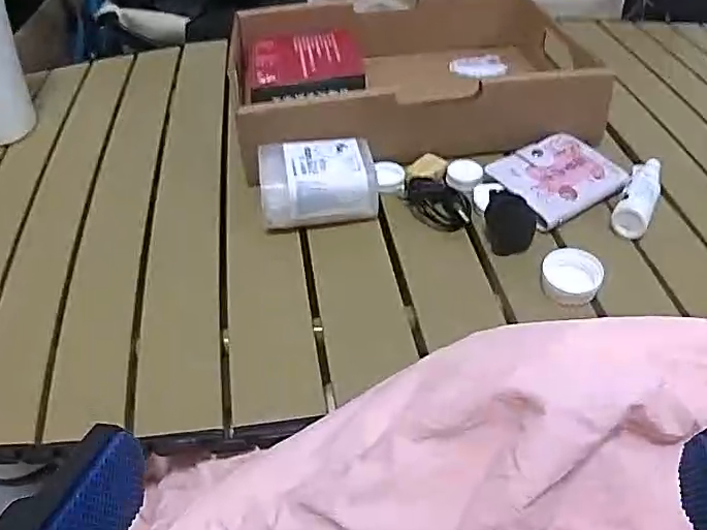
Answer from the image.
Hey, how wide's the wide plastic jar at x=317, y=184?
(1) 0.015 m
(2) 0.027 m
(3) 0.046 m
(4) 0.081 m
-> (4)
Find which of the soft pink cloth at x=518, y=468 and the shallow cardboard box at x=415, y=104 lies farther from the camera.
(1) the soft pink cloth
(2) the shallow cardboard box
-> (2)
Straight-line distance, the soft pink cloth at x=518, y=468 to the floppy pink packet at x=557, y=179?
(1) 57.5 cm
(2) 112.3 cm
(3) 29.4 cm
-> (3)
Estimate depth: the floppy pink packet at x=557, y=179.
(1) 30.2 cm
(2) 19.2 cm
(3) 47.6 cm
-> (3)
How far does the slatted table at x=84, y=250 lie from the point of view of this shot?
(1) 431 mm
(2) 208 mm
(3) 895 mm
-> (1)
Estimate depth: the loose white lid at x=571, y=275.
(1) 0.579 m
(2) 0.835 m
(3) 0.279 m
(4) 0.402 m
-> (4)
